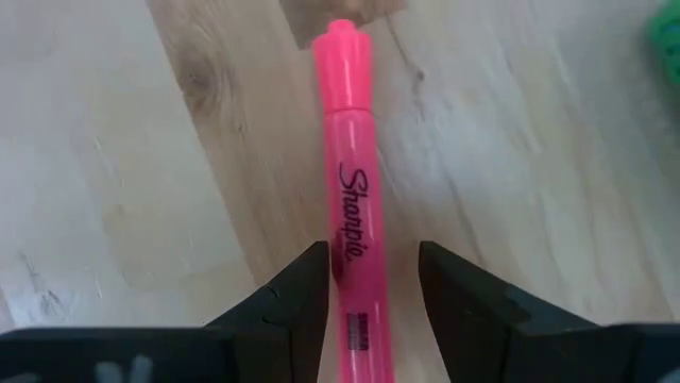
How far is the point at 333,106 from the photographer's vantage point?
105mm

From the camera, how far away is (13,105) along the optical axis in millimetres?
119

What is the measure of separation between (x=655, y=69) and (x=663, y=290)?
7.5cm

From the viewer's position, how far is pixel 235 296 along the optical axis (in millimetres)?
119

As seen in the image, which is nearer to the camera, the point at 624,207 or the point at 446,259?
the point at 446,259

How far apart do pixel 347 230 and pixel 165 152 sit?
6.9cm

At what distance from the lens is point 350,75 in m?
0.104

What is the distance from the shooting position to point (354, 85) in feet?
0.341

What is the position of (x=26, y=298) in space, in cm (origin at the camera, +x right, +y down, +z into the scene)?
(-11.1, 3.7, 12.1)

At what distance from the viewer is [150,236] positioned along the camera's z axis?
0.391ft

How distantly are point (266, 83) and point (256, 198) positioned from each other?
3.9cm

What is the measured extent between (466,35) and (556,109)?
0.039 metres

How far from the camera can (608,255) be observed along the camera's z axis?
4.58 inches

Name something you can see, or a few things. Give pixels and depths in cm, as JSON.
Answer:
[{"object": "pink Sharpie highlighter", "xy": [349, 202], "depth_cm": 10.3}]

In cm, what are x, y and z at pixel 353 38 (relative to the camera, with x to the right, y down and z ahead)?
(0.4, -4.7, 10.4)

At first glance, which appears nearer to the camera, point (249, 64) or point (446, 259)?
point (446, 259)

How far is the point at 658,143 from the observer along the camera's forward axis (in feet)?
0.377
